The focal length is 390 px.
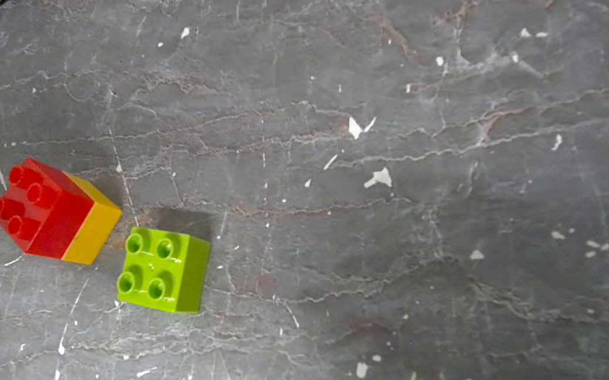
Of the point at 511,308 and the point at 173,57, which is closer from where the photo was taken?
the point at 511,308

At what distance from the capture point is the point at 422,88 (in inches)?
6.83

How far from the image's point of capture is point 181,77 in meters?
0.213

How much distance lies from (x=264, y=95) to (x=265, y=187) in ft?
0.143

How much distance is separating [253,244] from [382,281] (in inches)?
2.32

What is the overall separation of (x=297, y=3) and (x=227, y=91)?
2.07 inches

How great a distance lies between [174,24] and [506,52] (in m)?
0.166

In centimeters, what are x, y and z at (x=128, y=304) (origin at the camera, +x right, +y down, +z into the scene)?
(-8.8, 5.3, 18.7)

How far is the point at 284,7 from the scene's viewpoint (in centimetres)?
20.5

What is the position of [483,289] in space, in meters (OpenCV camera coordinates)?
(0.065, 0.035, 0.146)

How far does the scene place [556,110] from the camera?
0.514ft

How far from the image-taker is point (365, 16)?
0.191 metres

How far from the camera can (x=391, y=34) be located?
0.605ft

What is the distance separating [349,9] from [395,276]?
0.384 feet

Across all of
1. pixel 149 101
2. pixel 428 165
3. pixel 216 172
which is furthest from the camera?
pixel 149 101

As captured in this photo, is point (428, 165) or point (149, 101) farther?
point (149, 101)

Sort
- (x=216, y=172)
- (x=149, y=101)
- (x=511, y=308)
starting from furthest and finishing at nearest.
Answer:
(x=149, y=101), (x=216, y=172), (x=511, y=308)

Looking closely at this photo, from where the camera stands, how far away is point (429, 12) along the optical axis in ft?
0.597

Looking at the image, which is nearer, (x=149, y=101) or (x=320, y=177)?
(x=320, y=177)

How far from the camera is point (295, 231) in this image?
0.565 ft

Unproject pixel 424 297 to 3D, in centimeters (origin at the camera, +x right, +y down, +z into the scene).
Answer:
(4.5, 3.9, 15.1)

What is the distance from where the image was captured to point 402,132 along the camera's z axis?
17.1 cm
